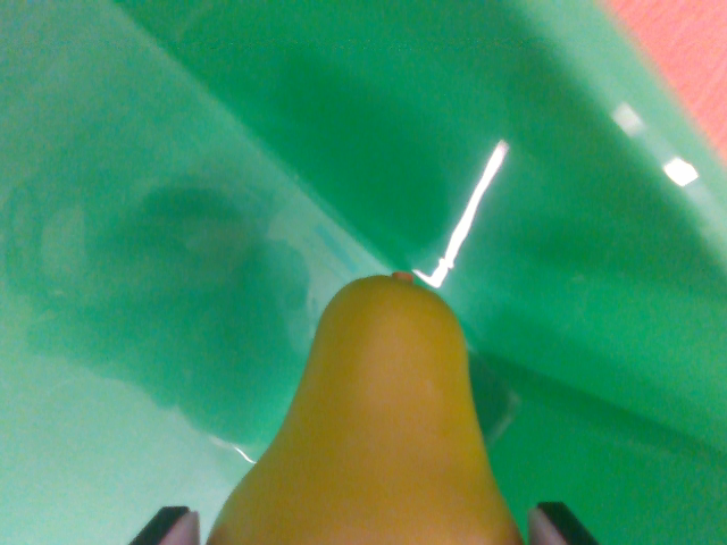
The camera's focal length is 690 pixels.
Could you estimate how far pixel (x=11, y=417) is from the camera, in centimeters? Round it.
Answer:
20 centimeters
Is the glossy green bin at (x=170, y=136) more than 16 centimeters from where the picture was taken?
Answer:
Yes
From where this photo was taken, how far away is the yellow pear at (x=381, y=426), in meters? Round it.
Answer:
0.12 meters
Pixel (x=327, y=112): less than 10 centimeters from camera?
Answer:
No
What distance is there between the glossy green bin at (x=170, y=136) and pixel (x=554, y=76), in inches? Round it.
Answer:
5 inches
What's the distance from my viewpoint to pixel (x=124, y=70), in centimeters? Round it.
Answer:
20 centimeters
